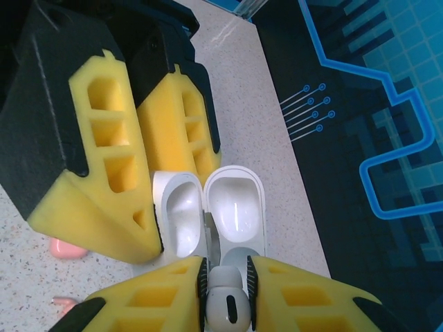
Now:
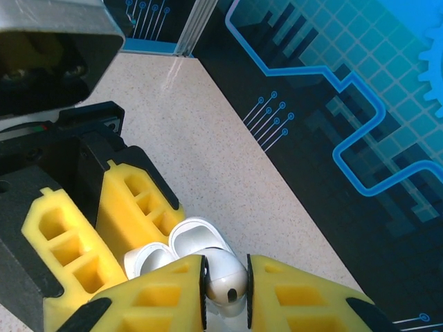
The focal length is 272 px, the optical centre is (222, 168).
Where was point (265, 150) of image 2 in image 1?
[292, 140]
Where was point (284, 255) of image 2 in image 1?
[278, 246]
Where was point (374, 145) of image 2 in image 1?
[407, 170]
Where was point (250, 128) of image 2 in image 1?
[284, 113]
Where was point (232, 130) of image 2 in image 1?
[267, 109]
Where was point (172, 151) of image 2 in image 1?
hidden
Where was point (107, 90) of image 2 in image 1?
hidden
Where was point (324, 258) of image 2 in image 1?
[314, 262]
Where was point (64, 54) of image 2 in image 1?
moved
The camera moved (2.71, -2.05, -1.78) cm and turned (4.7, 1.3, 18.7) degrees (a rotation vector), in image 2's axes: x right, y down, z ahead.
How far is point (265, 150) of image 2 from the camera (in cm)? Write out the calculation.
In image 1: (292, 140)
Lens distortion: small
Corrected for the turn = (292, 140) rotated by (-4.7, -1.3, -18.7) degrees = (276, 142)
Disparity in x = 276 - 265 = 11 px
Pixels from centre = 276 - 222 = 54 px
Depth = (focal length * move right - pixels from centre * move ahead) / disparity = (272 * 2.71 - 54 * (-1.78)) / 11 = (737.12 - (-96.12)) / 11 = 833.24 / 11 = 75.7 cm
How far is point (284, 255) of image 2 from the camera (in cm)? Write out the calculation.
In image 1: (278, 246)
Lens distortion: small
Corrected for the turn = (278, 246) rotated by (-4.7, -1.3, -18.7) degrees = (299, 248)
Disparity in x = 299 - 284 = 15 px
Pixels from centre = 299 - 222 = 77 px
Depth = (focal length * move right - pixels from centre * move ahead) / disparity = (272 * 2.71 - 77 * (-1.78)) / 15 = (737.12 - (-137.06)) / 15 = 874.18 / 15 = 58.3 cm
